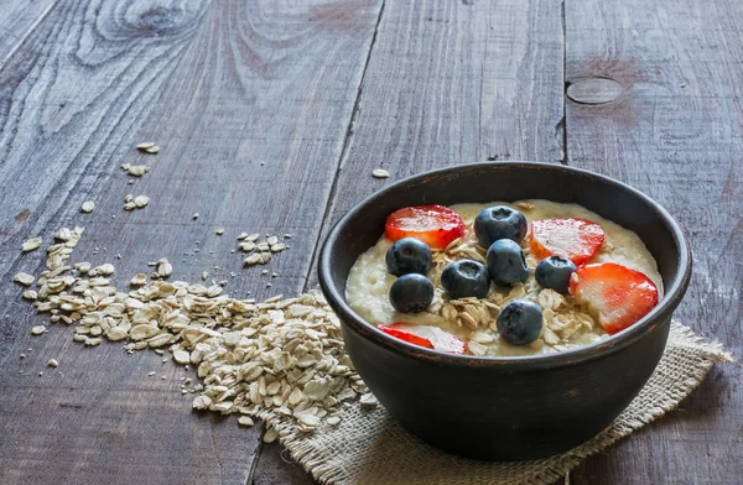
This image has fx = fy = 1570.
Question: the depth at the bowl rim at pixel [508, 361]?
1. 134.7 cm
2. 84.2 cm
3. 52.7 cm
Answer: 3.

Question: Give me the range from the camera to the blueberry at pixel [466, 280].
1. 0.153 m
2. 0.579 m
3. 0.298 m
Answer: 2.

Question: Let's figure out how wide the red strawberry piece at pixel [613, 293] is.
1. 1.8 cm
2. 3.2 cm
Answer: 2.

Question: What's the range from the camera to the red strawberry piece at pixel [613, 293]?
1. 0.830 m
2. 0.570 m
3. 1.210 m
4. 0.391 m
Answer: 2.

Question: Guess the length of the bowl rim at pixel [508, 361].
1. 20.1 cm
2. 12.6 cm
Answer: 2.

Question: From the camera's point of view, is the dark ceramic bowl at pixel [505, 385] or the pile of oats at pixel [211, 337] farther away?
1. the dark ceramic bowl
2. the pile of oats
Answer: 2.

